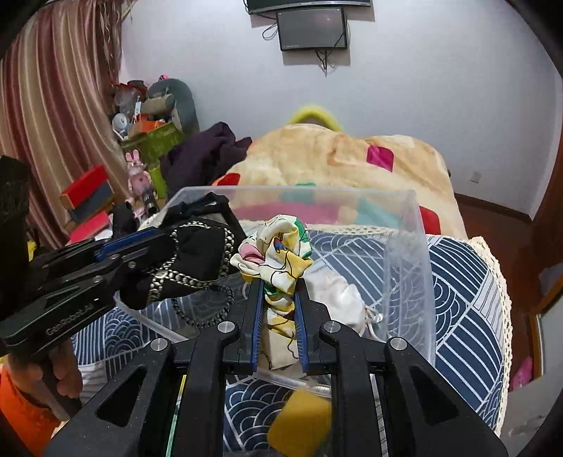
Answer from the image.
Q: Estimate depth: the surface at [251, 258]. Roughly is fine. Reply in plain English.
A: Seen from the camera, the surface at [251, 258] lies at a depth of 0.13 m.
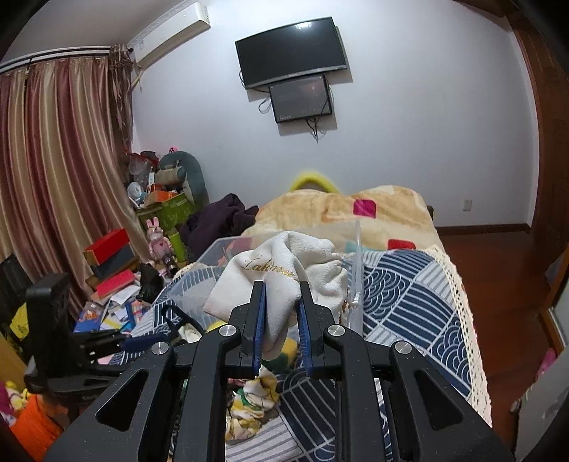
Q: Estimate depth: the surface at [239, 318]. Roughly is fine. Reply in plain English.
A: Seen from the camera, the surface at [239, 318] lies at a depth of 0.09 m.
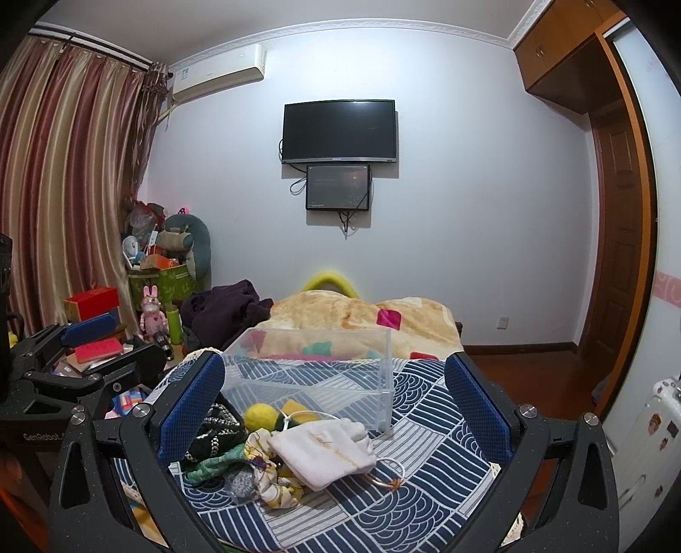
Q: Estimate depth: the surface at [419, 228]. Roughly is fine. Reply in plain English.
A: Seen from the camera, the surface at [419, 228] lies at a depth of 1.56 m.
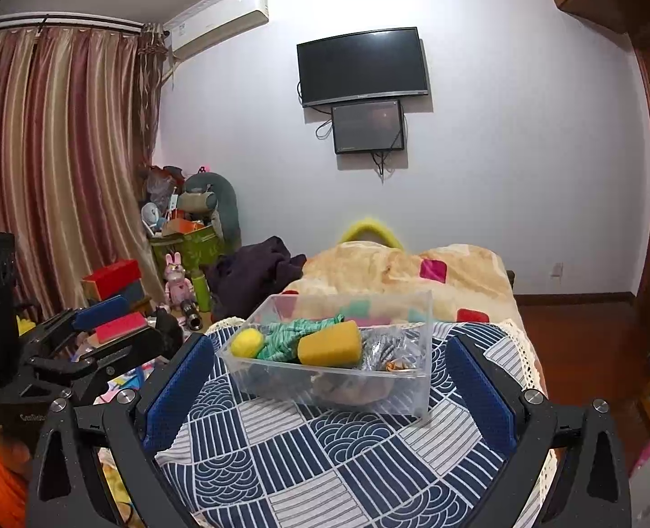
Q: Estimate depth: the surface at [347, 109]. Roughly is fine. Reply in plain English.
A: Seen from the camera, the surface at [347, 109] lies at a depth of 1.36 m.
